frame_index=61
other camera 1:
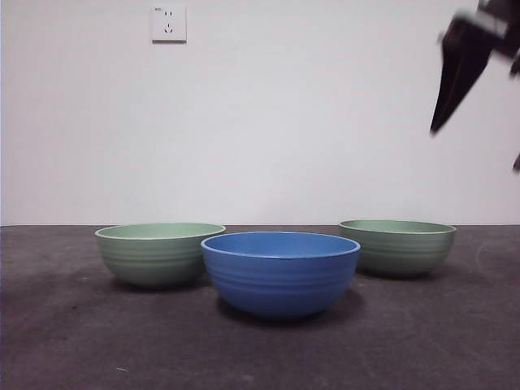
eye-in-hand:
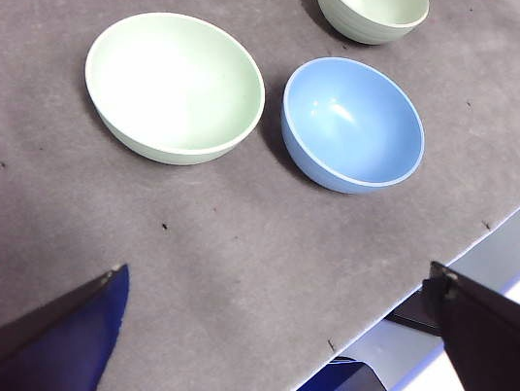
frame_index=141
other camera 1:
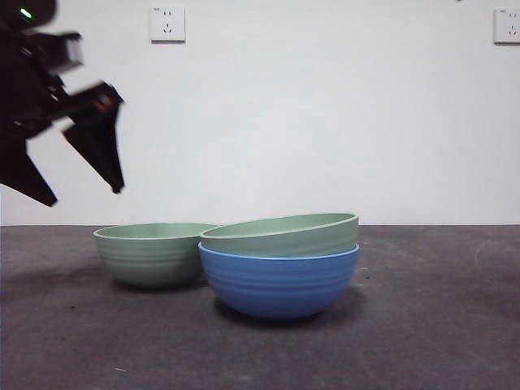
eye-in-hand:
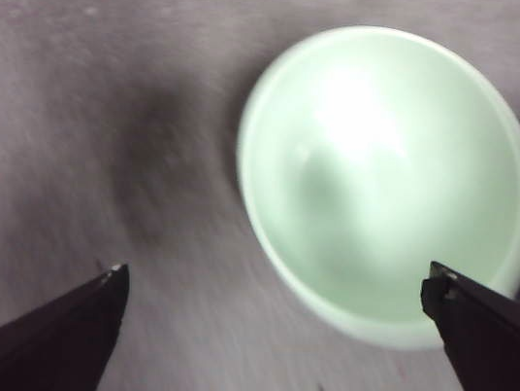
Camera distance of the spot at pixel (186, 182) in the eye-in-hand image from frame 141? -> 24.0 cm from the camera.
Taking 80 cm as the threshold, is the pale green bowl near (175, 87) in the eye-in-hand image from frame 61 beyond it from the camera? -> no
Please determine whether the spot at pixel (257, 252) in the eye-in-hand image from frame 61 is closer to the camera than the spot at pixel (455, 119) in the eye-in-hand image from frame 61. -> yes
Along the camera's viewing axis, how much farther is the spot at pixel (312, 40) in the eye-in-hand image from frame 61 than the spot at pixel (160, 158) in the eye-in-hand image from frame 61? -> I'd say 16.5 cm.
